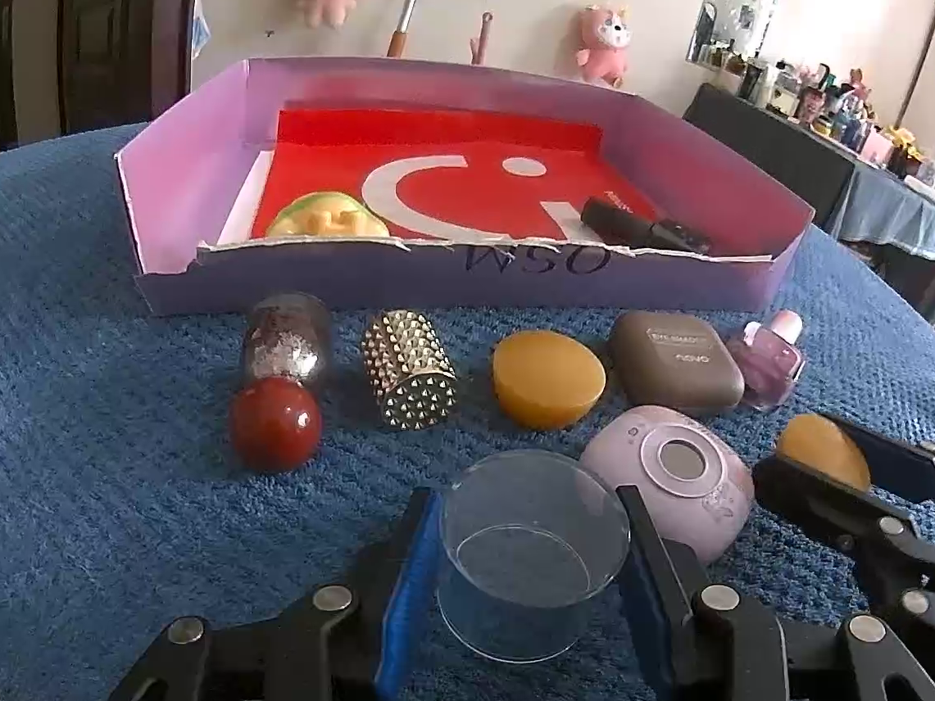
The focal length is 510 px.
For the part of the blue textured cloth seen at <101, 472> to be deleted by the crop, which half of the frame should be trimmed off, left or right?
Left
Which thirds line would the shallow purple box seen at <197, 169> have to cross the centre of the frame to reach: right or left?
Right
